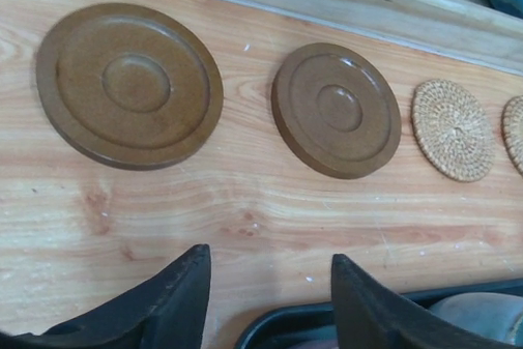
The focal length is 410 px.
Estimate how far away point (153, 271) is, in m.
0.232
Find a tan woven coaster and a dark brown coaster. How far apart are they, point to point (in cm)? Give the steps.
Tan woven coaster: pixel (453, 128), depth ~ 35.8 cm
Dark brown coaster: pixel (131, 87), depth ~ 24.8 cm
Offset across the image ~ 24.8 cm
Depth offset = 35.8 - 24.8 = 11.0 cm
Distance = sqrt(offset across the image**2 + depth offset**2) = sqrt(24.8**2 + 11.0**2) = 27.1 cm
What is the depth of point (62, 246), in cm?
21.6
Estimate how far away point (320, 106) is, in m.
0.303
